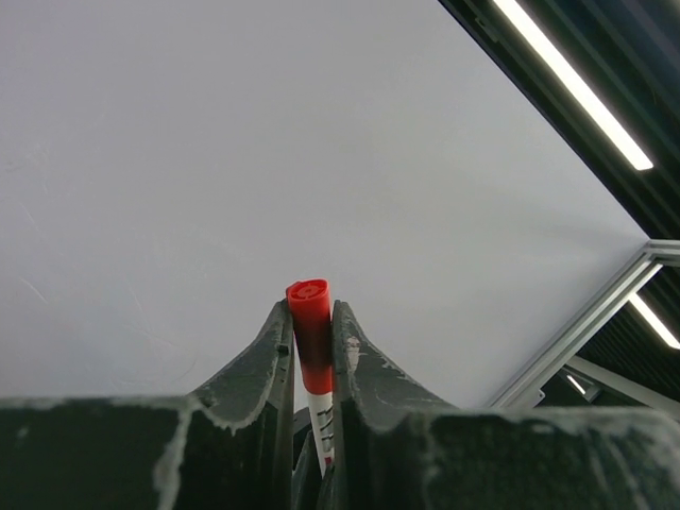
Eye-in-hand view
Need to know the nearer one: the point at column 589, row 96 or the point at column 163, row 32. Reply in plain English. It looks like the point at column 163, row 32 is nearer.
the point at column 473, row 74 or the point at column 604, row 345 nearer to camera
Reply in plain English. Going with the point at column 473, row 74.
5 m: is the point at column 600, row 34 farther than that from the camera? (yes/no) no
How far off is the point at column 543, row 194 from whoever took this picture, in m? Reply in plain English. Maybe 0.76 m.
